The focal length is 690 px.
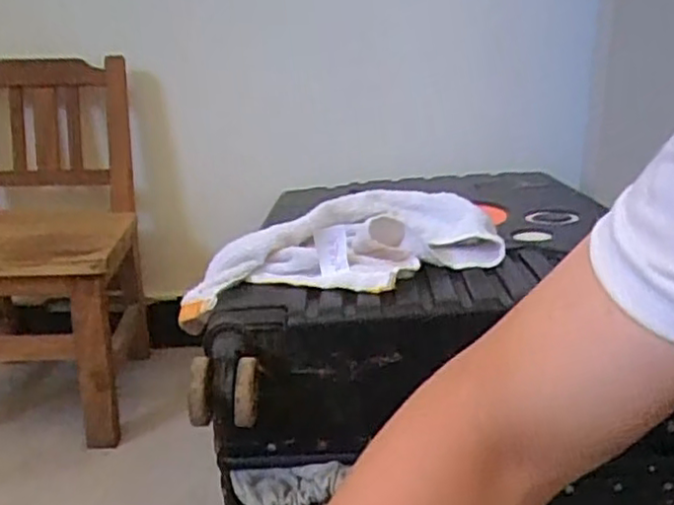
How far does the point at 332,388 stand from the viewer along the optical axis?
1.867 feet

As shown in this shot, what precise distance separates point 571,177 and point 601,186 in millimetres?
40

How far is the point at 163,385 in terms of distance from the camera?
1071 millimetres

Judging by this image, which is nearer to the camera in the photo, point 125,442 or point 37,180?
point 125,442

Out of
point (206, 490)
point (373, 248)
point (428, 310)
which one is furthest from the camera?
point (206, 490)

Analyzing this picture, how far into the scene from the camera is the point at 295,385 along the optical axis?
0.57 meters

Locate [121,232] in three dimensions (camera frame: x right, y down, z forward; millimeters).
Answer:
(-324, -30, 1033)

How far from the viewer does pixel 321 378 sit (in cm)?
56.6

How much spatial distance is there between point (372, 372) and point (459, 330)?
0.08 metres

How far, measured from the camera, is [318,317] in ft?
1.87

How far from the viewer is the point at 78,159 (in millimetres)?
1202

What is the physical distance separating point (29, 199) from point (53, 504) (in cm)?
49.2

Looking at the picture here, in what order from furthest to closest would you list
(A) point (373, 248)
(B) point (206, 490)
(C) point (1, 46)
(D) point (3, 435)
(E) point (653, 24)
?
(C) point (1, 46) > (D) point (3, 435) > (B) point (206, 490) > (E) point (653, 24) > (A) point (373, 248)

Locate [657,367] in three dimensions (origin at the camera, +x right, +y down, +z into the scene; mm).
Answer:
(115, 41, 247)

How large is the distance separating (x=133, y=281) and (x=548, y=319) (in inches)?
37.03

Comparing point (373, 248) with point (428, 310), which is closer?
point (428, 310)

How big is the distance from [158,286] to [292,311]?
27.85 inches

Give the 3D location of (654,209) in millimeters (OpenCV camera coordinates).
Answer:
(116, -16, 251)

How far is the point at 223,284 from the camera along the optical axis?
2.078 feet

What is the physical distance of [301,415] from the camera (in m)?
0.58

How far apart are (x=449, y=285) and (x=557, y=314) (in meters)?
0.31

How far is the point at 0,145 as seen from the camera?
44.39 inches
